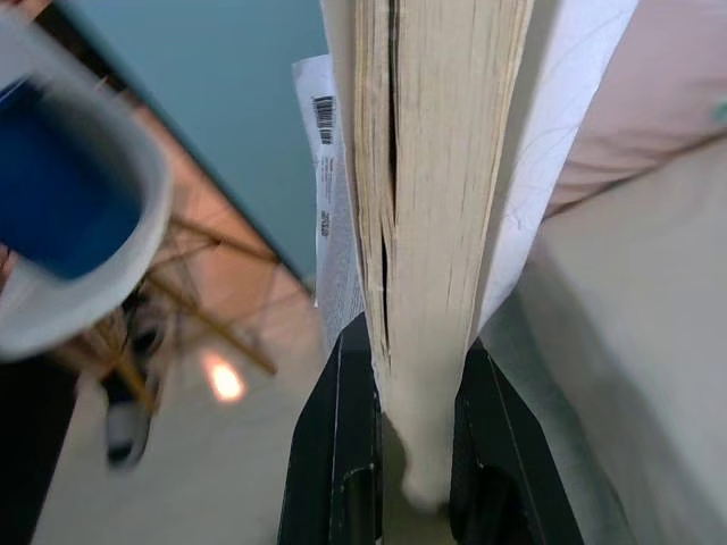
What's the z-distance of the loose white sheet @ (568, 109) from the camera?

About 2.5 in

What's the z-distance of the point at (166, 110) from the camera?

About 31.7 in

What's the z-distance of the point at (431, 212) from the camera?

About 2.4 in

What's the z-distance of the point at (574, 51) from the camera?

About 2.4 in

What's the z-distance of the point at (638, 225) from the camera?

About 17.2 in

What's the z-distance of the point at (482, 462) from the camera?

About 2.5 in

